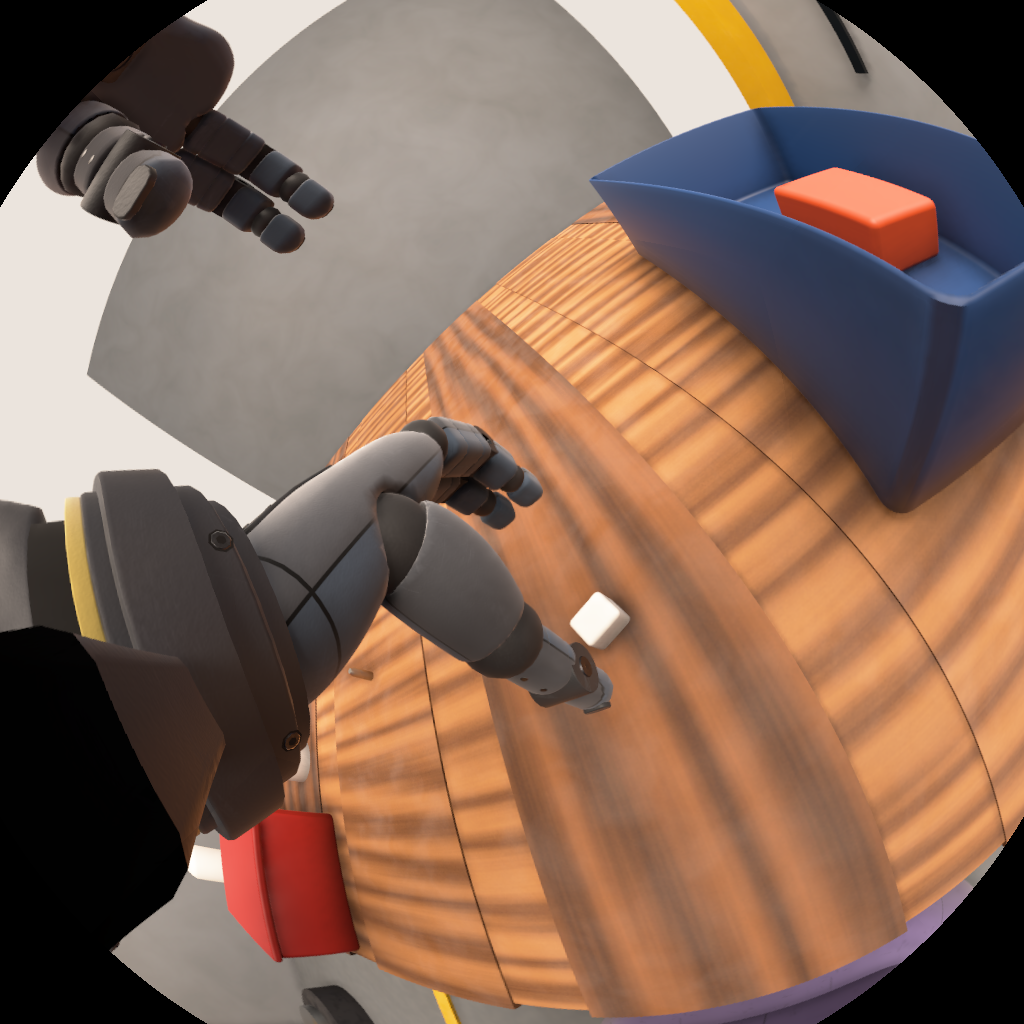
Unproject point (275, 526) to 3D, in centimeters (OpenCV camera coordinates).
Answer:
(-4.1, 0.3, 5.3)

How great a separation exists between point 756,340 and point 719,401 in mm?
60

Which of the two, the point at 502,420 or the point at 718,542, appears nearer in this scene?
the point at 718,542

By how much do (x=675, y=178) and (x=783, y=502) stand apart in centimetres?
44.9

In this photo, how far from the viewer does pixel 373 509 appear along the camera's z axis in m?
0.07

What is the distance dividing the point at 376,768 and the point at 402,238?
2600mm

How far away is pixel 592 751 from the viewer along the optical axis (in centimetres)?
16.6

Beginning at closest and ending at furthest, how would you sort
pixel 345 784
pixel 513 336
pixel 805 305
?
pixel 805 305, pixel 345 784, pixel 513 336

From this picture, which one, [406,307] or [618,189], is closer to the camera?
[618,189]

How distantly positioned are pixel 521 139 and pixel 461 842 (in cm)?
297.0

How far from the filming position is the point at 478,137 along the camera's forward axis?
4.570 feet

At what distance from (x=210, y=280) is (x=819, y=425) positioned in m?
3.04

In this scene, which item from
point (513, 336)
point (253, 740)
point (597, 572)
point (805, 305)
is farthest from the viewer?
point (513, 336)

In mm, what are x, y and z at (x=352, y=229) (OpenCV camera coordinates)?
(-1026, -1817, 1645)

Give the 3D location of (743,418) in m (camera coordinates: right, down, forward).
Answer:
(0.153, -0.062, 0.198)

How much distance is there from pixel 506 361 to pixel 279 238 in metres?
0.39

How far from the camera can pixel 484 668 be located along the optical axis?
84 millimetres

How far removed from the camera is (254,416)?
226.4 centimetres

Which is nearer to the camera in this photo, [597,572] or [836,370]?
[836,370]

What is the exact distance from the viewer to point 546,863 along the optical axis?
0.453 feet

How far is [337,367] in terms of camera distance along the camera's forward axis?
2259 millimetres

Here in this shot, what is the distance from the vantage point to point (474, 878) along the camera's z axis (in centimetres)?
15.4

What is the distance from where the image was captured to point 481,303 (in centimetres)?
70.6
